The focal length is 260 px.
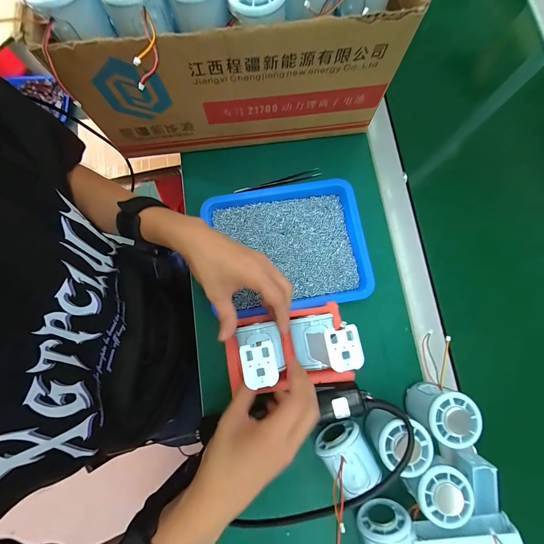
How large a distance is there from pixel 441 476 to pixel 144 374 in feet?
1.247

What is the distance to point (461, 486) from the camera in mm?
278

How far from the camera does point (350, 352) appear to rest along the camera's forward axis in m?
0.198

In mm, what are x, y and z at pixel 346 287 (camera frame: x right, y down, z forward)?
(103, 22, 361)

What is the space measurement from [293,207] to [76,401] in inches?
13.21

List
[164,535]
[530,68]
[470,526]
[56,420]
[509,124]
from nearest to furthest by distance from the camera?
[164,535]
[56,420]
[470,526]
[530,68]
[509,124]

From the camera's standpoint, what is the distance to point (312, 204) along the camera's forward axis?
1.260 feet

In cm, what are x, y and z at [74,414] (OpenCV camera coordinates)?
(-18.6, 13.4, 24.7)

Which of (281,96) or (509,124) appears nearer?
(281,96)

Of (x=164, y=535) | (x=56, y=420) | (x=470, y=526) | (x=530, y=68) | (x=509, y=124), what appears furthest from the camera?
(x=509, y=124)

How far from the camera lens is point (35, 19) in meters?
0.245

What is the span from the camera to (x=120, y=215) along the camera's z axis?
29.6cm

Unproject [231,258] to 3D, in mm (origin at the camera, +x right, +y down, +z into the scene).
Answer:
(-42, -14, 267)

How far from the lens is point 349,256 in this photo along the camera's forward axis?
368 mm

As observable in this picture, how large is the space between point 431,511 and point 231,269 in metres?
0.327

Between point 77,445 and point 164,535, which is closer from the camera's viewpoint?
point 164,535

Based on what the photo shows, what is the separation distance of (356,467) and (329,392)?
81 millimetres

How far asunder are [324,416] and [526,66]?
75.1 centimetres

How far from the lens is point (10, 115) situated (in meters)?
0.231

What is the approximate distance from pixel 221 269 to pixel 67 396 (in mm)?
184

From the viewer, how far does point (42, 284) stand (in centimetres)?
23.7

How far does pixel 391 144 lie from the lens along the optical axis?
484 millimetres
